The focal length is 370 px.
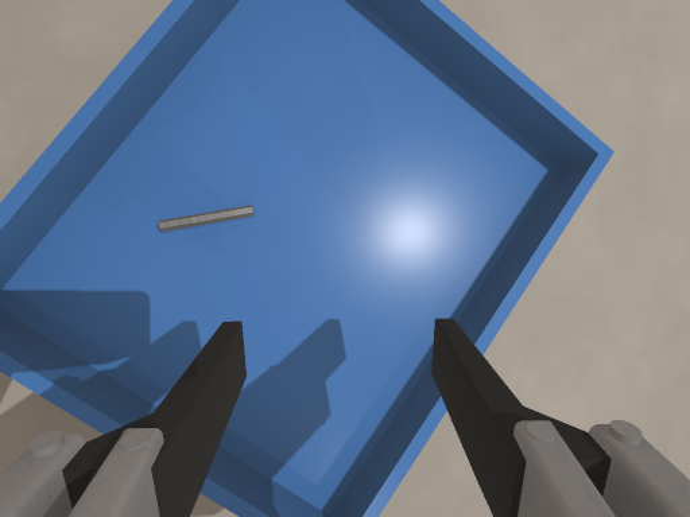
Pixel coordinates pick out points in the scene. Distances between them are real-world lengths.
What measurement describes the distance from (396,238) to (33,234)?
15.7 cm

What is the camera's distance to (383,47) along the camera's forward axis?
0.186 meters

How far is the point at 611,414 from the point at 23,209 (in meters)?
0.293

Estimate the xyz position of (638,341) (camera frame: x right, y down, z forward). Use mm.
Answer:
(164, 46, 209)

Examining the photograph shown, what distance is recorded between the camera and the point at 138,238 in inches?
6.56

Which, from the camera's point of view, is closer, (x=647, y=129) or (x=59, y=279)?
(x=59, y=279)

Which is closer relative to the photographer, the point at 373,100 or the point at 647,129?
the point at 373,100

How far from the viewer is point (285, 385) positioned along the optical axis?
0.576 feet

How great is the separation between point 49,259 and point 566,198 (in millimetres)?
233

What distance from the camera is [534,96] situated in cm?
16.9

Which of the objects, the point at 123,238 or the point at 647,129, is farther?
the point at 647,129

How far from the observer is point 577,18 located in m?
0.206

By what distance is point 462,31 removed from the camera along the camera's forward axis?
0.165m

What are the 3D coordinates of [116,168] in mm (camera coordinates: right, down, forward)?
(-101, -40, 166)

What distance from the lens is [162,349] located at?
167 mm

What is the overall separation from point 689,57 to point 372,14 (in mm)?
190

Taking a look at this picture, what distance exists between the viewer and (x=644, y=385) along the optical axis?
209 millimetres
